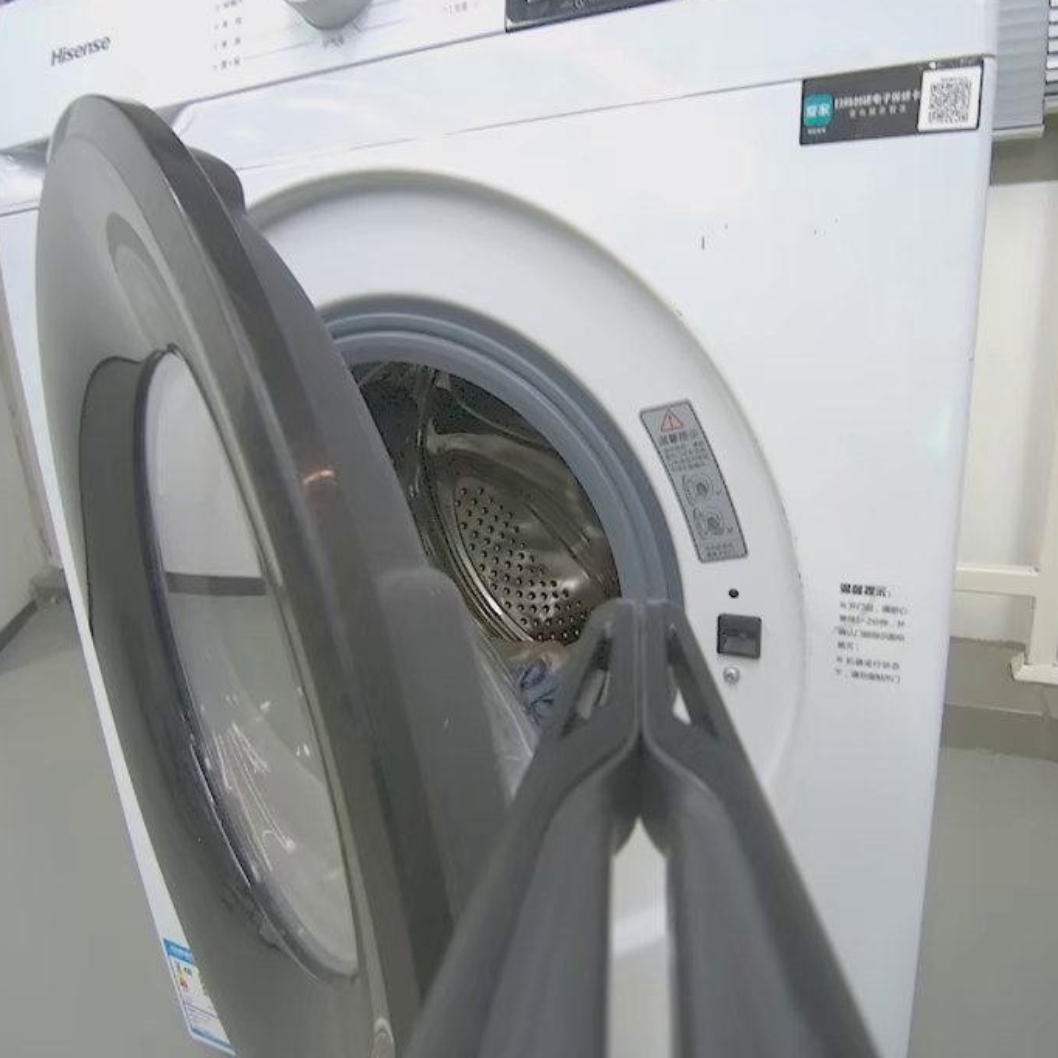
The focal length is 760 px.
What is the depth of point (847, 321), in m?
0.31
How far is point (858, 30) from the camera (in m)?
0.29
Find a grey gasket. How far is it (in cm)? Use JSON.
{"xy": [616, 436], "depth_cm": 37.2}
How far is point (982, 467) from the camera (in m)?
1.06
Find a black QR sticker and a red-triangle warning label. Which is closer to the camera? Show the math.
Black QR sticker: at (891, 100), depth ≈ 29.4 cm
Red-triangle warning label: at (692, 481), depth ≈ 36.2 cm
Depths: 29.4 < 36.2
Closer: black QR sticker
